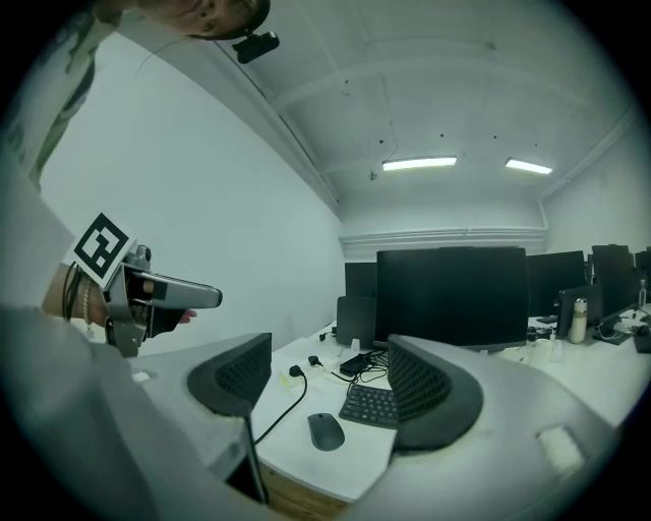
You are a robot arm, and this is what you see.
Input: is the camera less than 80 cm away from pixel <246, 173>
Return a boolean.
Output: False
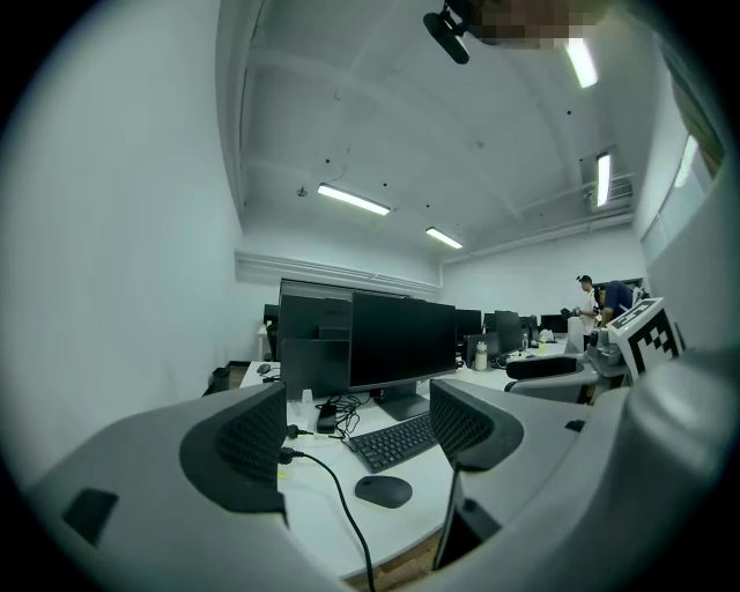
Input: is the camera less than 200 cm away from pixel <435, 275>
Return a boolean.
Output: False
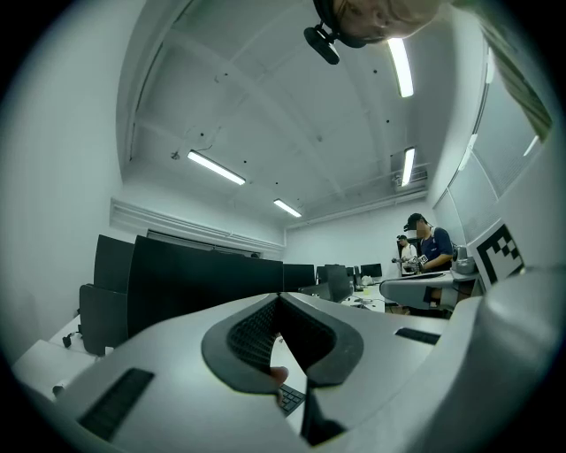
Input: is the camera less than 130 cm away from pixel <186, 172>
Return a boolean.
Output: False
